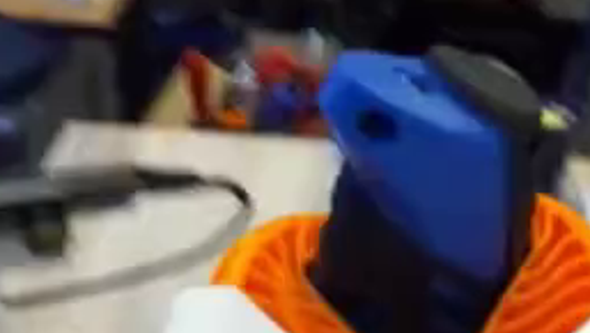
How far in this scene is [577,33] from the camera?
2358mm

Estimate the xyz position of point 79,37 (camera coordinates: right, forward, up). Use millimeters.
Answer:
(-365, 1496, 221)

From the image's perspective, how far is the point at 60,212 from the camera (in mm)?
383

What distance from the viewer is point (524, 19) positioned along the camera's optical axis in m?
2.45

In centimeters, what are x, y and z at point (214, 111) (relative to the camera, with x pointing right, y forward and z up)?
(-10.6, 115.6, 7.5)

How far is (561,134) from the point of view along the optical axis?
85.9 centimetres

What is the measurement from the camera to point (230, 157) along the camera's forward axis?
0.96m

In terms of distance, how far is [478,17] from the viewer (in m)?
2.50

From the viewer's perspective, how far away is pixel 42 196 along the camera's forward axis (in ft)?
1.23

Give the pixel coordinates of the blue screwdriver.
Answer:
(428, 177)

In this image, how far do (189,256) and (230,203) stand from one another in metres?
0.10

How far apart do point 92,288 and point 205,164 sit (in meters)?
0.21

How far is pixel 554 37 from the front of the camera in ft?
7.78
